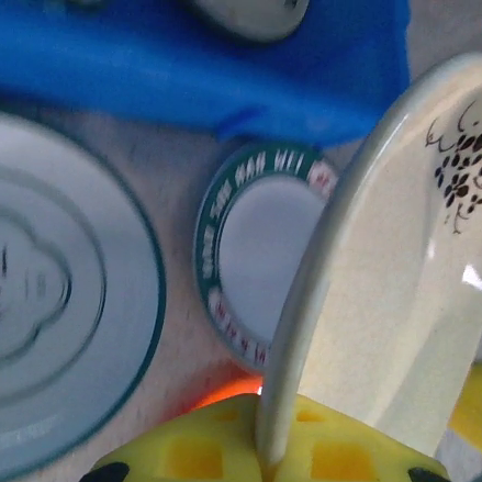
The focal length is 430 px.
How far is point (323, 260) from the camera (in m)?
0.07
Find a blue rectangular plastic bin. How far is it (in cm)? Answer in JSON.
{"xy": [135, 57], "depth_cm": 16.8}
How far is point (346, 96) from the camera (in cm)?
32.0
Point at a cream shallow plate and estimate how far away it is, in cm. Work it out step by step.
Location: (37, 291)
Endpoints: (37, 125), (37, 466)
Apparent size = 466 - 125 = 341 px
Real size ~ 17.2 cm
Depth = focal length * real size / apparent size = 430 * 17.2 / 341 = 21.7 cm
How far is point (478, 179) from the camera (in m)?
0.15
